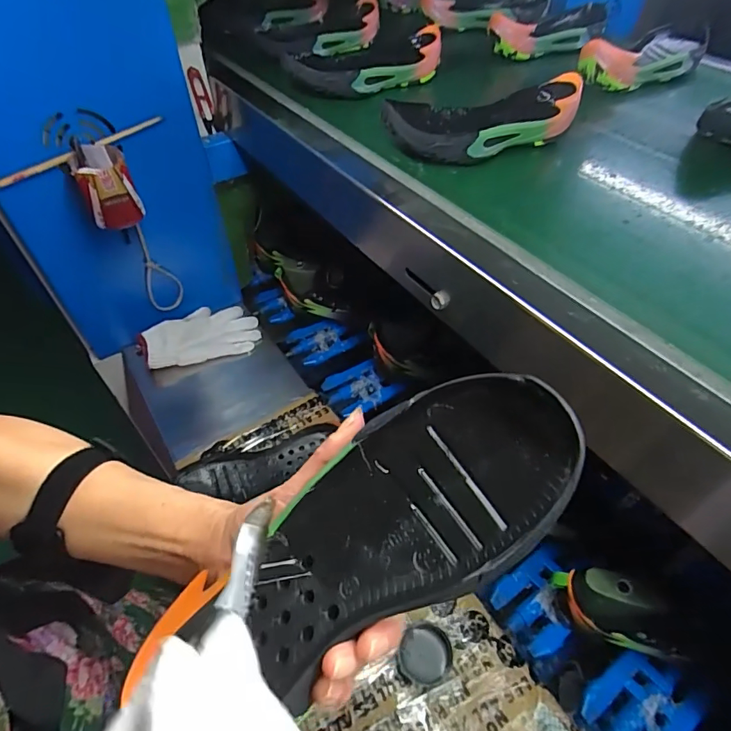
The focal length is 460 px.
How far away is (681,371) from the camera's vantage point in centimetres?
30.3

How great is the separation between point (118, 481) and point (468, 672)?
436 millimetres

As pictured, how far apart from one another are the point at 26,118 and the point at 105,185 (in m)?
0.27

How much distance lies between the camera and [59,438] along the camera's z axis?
1.064ft

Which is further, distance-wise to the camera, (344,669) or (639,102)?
(639,102)

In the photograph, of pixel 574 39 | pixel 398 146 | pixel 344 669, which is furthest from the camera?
pixel 574 39

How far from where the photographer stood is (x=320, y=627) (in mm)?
223

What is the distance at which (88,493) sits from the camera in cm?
29.3

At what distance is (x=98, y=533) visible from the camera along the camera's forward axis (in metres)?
0.29

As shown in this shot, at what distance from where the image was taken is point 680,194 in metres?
0.51

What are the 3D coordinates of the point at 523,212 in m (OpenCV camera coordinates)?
(0.154, -0.148, 0.447)

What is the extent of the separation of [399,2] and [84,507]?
3.259ft

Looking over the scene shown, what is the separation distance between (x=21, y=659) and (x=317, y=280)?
659 mm

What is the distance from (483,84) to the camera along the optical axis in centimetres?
74.1

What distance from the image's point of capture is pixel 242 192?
0.80 m

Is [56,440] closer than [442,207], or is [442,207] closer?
[56,440]

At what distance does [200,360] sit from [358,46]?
573 mm

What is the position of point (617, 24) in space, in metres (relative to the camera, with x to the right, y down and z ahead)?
(0.555, -0.752, 1.015)

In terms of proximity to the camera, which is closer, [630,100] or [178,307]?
[630,100]

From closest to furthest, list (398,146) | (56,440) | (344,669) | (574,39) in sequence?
(344,669)
(56,440)
(398,146)
(574,39)

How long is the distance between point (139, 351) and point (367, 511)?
2.312 feet

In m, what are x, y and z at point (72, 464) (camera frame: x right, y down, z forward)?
(-0.195, 0.066, 0.307)

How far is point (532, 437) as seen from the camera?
20.7 centimetres
